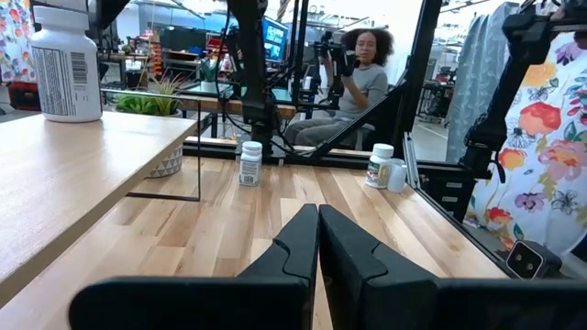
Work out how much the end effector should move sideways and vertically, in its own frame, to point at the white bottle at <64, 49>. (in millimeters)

Move the gripper 282 millimeters to the left and 67 millimeters up.

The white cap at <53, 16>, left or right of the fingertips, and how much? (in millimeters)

Best guess: 290 millimeters to the left.

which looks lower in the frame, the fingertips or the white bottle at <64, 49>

The fingertips are lower in the frame.

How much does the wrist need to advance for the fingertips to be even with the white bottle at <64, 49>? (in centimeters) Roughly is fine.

27 centimeters or so.

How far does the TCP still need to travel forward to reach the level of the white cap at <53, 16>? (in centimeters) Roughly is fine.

Around 28 centimeters forward.

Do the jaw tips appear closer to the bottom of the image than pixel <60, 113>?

Yes.

